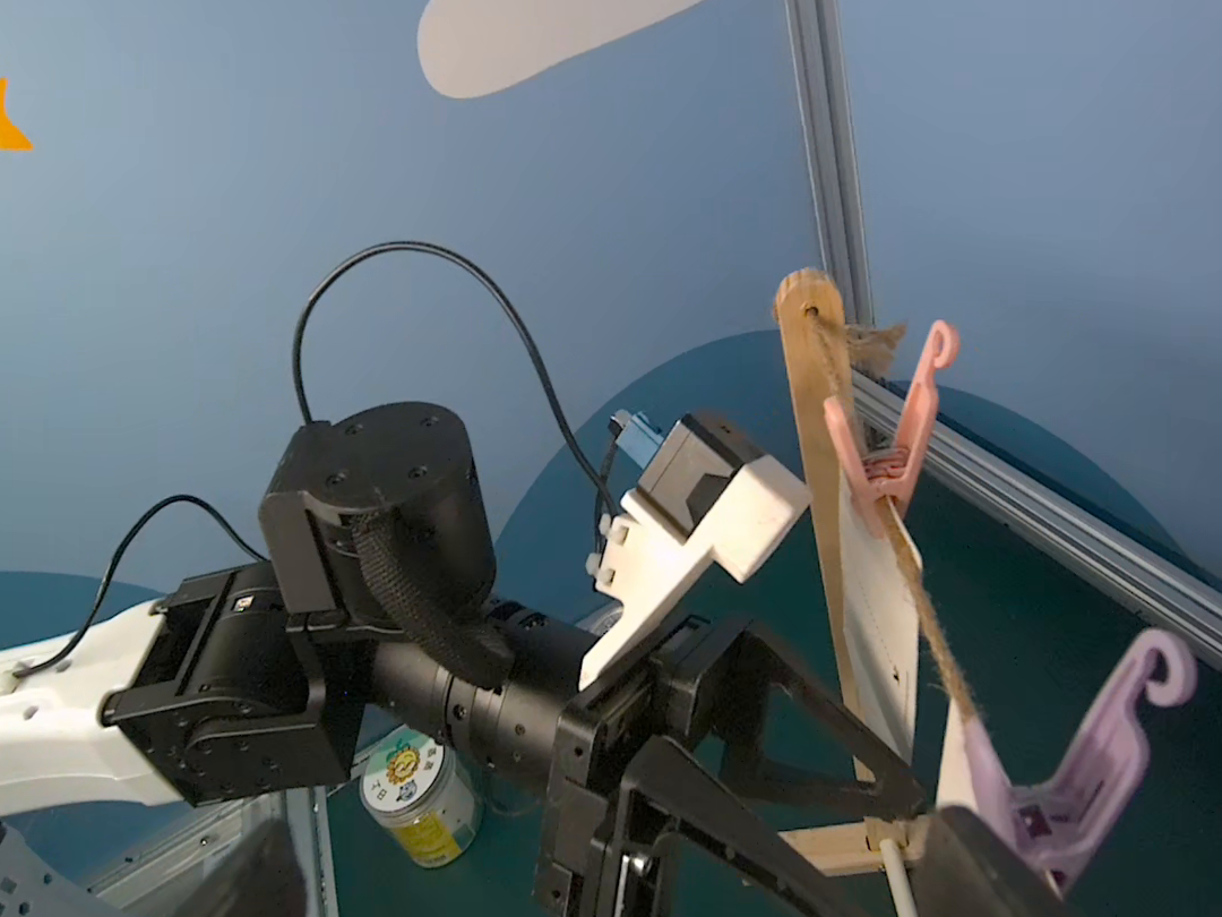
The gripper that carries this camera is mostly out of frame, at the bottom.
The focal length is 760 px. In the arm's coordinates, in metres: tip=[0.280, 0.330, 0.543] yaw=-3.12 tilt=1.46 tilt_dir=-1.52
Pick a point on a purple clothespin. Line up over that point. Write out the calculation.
Purple clothespin: pixel (1056, 821)
Spot straight below the gripper: below the picture
Offset right in the picture: about 0.077 m
Offset up in the picture: about 0.041 m
Picture right, in the arm's axes = (cos(yaw), sin(yaw)) = (cos(-3.12), sin(-3.12)) = (-1.000, -0.022)
Picture up, in the arm's axes = (-sin(yaw), cos(yaw)) = (0.022, -1.000)
Move = offset right * picture right + offset up * picture up = 0.077 * (-1.000, -0.022) + 0.041 * (0.022, -1.000) = (-0.076, -0.043) m
Target = tip + move = (0.280, 0.330) + (-0.076, -0.043) = (0.204, 0.287) m
Distance to move = sqrt((-0.076)^2 + (-0.043)^2) = 0.087 m
Lined up to begin with (within 0.02 m)? 0.087 >= 0.02, so no
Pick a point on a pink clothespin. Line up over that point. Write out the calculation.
Pink clothespin: pixel (920, 414)
Spot straight below the gripper: below the picture
Offset right in the picture: about 0.088 m
Offset up in the picture: about 0.153 m
Picture right, in the arm's axes = (cos(yaw), sin(yaw)) = (cos(-3.12), sin(-3.12)) = (-1.000, -0.022)
Picture up, in the arm's axes = (-sin(yaw), cos(yaw)) = (0.022, -1.000)
Move = offset right * picture right + offset up * picture up = 0.088 * (-1.000, -0.022) + 0.153 * (0.022, -1.000) = (-0.085, -0.155) m
Target = tip + move = (0.280, 0.330) + (-0.085, -0.155) = (0.195, 0.175) m
Distance to move = sqrt((-0.085)^2 + (-0.155)^2) = 0.177 m
Lined up to begin with (within 0.02 m)? 0.177 >= 0.02, so no
